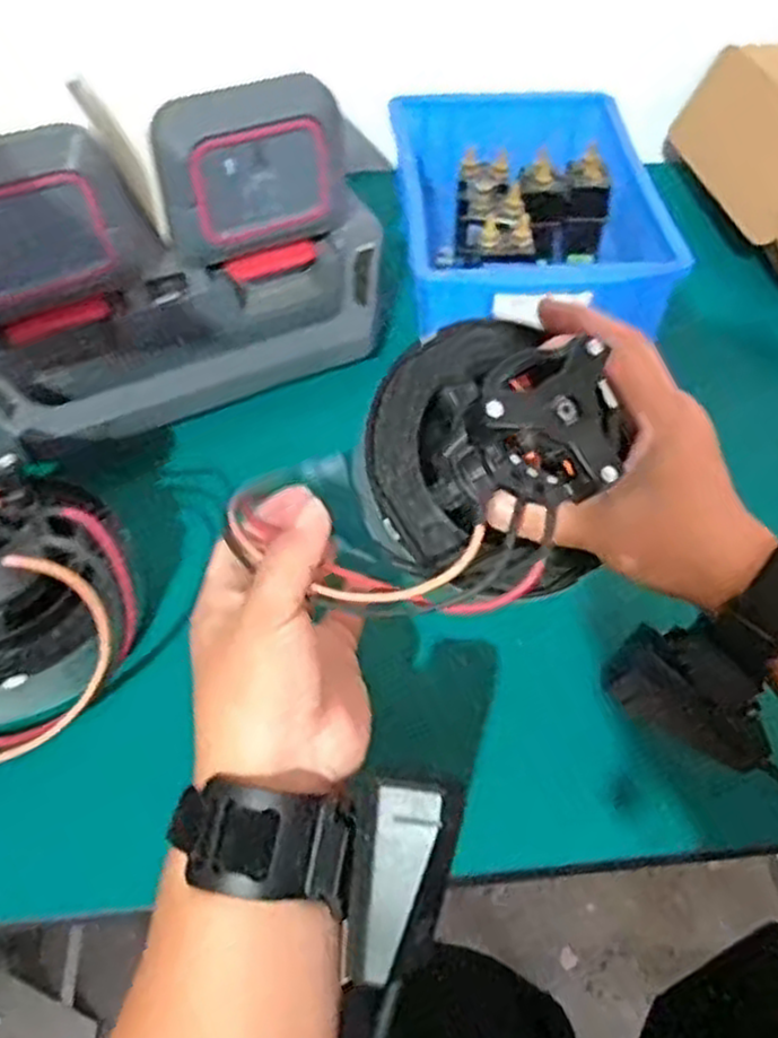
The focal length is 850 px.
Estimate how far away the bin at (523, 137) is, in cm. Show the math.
Opposite edges: (408, 255), (692, 255)
True size: about 20.5 cm
Size in the image = 692 - 408 = 284 px
Distance from the camera = focal length * true size / size in the image = 850 * 20.5 / 284 = 61.4 cm
